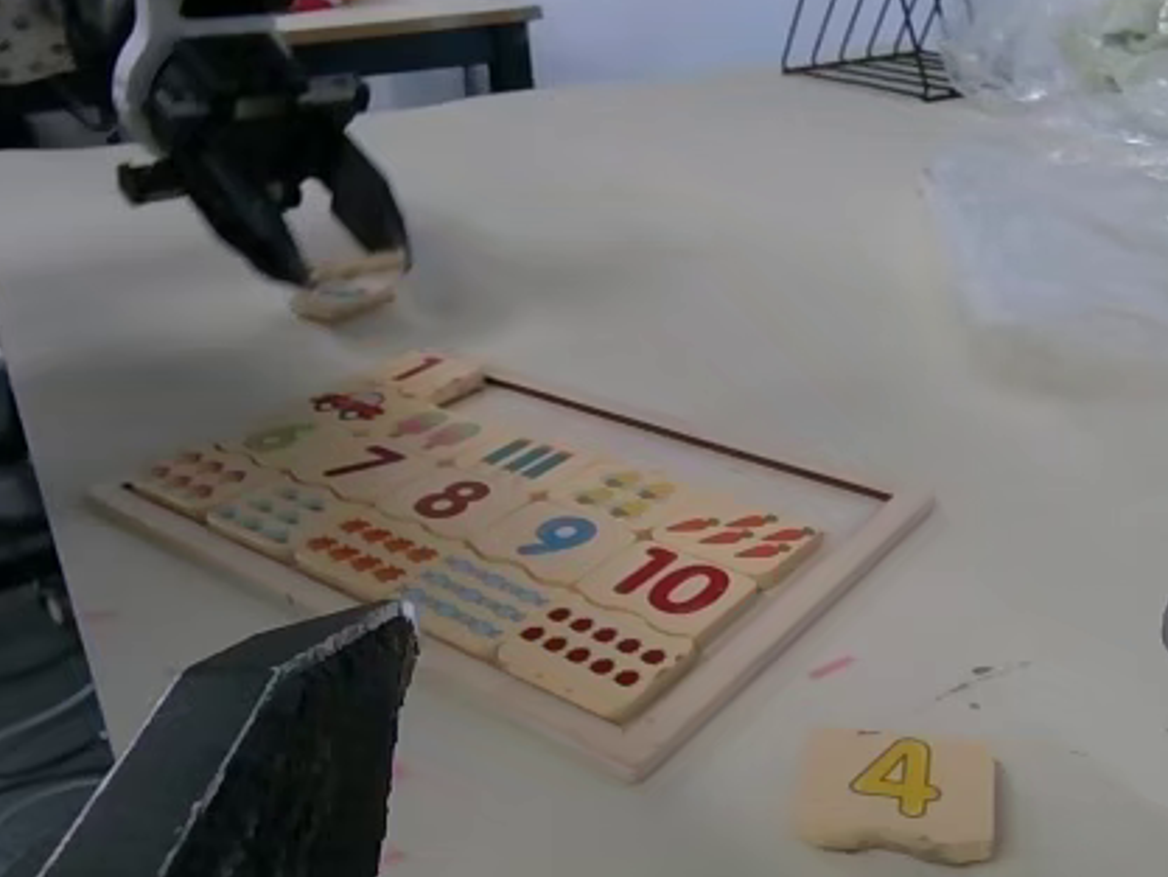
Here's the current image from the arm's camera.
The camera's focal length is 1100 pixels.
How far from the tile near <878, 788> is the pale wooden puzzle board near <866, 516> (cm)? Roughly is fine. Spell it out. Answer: Eleven centimetres
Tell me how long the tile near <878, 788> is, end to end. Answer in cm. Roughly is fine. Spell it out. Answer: Three centimetres
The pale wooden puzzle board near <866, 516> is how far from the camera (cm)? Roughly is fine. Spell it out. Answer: Twenty-nine centimetres
